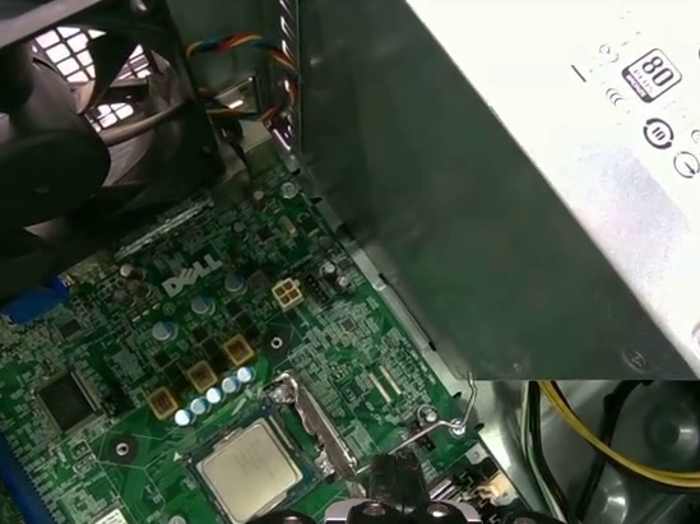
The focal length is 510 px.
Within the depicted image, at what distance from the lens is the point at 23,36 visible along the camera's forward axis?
0.092 meters

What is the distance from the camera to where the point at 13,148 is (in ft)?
0.386

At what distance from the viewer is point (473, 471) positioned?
202mm

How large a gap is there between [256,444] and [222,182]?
0.109 m

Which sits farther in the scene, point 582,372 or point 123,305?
point 123,305

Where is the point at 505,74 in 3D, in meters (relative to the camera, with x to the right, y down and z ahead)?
(0.031, -0.037, 0.100)

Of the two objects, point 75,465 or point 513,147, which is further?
point 75,465

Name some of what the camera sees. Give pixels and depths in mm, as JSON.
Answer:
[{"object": "power supply", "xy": [570, 130], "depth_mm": 98}, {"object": "green motherboard", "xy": [125, 347], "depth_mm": 217}, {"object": "black fan", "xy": [61, 116], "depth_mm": 125}, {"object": "cpu", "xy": [253, 469], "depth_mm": 205}]

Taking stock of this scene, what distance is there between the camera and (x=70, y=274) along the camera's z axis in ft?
0.716

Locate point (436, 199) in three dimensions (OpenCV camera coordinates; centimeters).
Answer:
(2.5, -1.8, 14.2)

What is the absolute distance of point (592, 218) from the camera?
0.094 metres

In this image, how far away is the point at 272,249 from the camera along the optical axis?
0.233 m

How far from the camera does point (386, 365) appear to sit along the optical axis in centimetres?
22.5

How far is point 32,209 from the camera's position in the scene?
5.41 inches

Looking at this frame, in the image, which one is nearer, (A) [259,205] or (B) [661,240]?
(B) [661,240]

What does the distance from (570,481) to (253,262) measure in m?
0.180

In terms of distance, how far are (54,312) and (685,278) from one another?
229 millimetres
